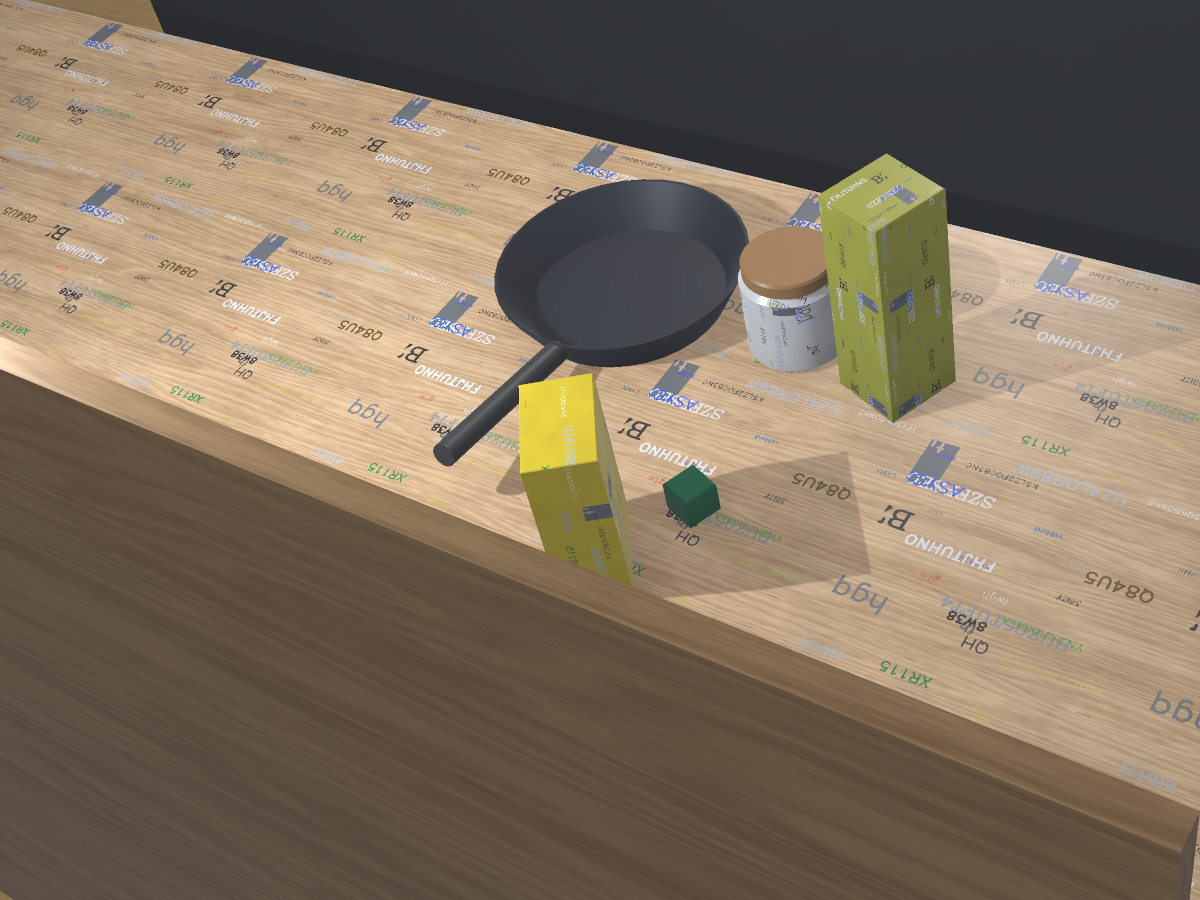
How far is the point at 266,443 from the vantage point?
0.885 metres

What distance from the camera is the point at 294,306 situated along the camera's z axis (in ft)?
5.590

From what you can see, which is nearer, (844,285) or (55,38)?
(844,285)

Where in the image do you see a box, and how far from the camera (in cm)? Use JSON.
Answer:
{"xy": [889, 285], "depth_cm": 134.1}

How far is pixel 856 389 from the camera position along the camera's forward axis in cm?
146.7

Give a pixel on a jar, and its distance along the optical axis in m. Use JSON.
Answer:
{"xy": [787, 299], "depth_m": 1.447}

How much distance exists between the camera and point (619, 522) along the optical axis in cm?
134.0

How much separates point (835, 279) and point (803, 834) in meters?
0.675

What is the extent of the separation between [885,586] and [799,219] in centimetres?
46.2

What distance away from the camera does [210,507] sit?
937 mm

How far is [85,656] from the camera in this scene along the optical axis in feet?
4.205

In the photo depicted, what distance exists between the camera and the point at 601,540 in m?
1.318

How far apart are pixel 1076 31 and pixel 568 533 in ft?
2.541

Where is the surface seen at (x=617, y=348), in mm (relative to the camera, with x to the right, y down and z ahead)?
(15, -89, 1505)

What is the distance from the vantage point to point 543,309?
63.92 inches

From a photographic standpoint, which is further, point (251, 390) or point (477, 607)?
point (251, 390)

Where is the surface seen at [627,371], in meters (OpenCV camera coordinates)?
(0.025, -0.071, 1.549)

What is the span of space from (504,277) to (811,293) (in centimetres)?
31.7

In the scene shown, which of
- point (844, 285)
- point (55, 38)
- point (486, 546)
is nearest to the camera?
point (486, 546)
